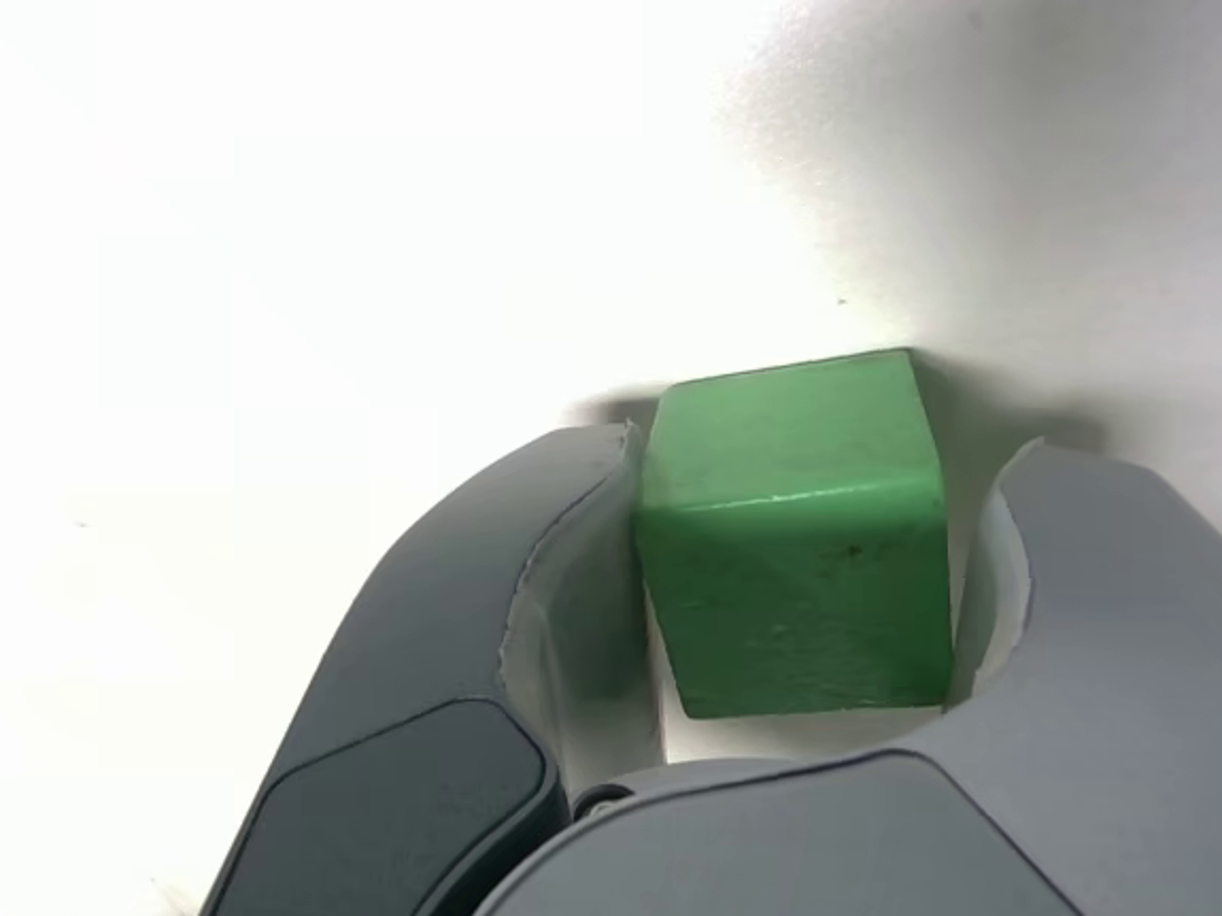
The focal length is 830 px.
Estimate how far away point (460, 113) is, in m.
0.12
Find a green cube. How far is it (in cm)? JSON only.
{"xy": [798, 532], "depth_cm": 10.6}
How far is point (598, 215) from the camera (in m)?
0.13
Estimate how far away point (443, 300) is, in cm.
14.2
